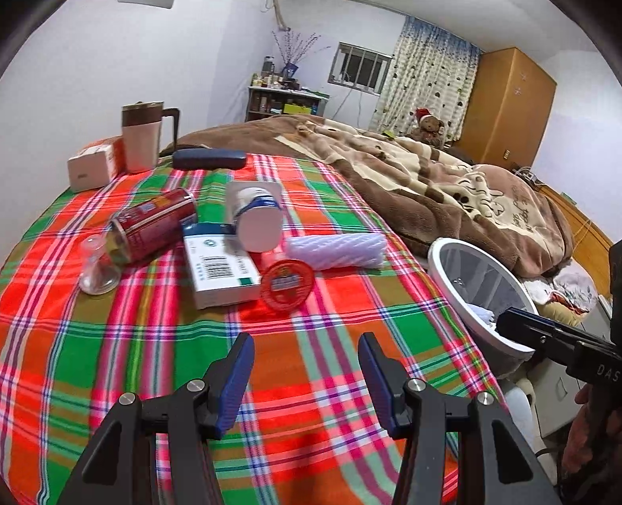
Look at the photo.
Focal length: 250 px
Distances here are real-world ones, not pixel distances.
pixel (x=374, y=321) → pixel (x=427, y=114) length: 274.6 cm
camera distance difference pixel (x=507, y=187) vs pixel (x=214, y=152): 39.3 cm
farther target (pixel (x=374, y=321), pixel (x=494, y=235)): pixel (x=494, y=235)
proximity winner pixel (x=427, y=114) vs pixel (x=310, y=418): pixel (x=310, y=418)
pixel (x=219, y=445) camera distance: 10.1 cm
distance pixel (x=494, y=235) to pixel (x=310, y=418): 78.5 cm
